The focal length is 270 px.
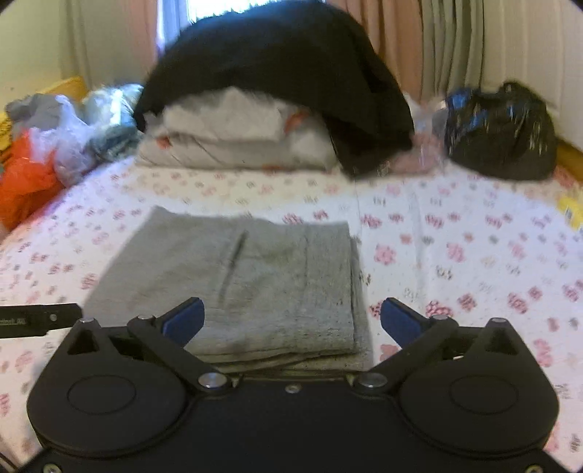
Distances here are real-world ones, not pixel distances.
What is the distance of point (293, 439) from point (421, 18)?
1311 mm

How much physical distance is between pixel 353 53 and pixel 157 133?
1.638 feet

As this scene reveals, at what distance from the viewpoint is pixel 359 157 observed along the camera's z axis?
1.536 feet

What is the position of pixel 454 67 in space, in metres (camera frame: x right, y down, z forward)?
(0.686, -0.726, 0.847)

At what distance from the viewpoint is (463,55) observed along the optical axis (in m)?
0.80

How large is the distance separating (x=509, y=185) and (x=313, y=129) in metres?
0.43

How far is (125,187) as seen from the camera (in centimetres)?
54.2

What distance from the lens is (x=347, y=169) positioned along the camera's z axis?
0.46 metres

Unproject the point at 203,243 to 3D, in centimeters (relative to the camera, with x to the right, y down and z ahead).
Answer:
(-9.5, 0.8, 27.2)

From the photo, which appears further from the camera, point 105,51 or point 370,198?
point 105,51

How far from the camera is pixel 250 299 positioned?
20.8 cm

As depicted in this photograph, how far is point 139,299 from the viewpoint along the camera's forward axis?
0.723 ft

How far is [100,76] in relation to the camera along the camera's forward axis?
109.5 centimetres

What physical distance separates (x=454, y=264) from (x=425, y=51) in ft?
3.54

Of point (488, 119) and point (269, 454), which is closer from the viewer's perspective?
point (269, 454)

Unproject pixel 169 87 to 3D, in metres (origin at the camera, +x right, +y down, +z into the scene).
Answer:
(-0.282, -0.335, 0.498)

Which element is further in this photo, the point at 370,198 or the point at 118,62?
the point at 118,62

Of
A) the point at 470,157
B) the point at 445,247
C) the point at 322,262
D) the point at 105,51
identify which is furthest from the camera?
the point at 105,51

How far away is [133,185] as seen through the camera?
0.55 m

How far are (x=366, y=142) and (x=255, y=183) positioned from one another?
0.22 meters

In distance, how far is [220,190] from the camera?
477mm

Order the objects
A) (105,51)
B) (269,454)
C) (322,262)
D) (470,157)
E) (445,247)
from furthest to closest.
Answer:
(105,51) → (470,157) → (445,247) → (322,262) → (269,454)

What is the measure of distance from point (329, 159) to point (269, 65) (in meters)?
0.21
